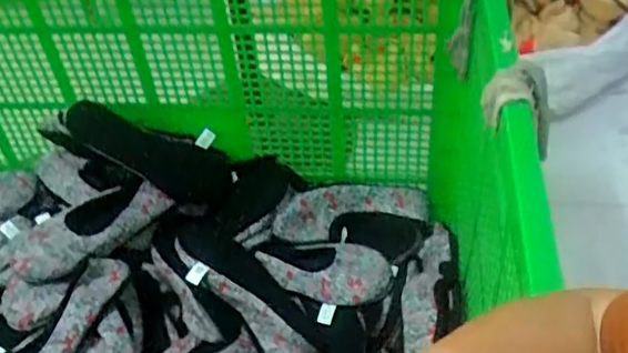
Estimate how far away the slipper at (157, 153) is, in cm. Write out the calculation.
Opposite edges: (65, 121), (229, 190)
Real size across the view ≈ 31.5 cm
Size in pixels = sqrt((229 - 65)^2 + (190 - 121)^2) = 178 px
Focal length ≈ 650 px
Depth = focal length * real size / size in pixels = 650 * 31.5 / 178 = 115.0 cm
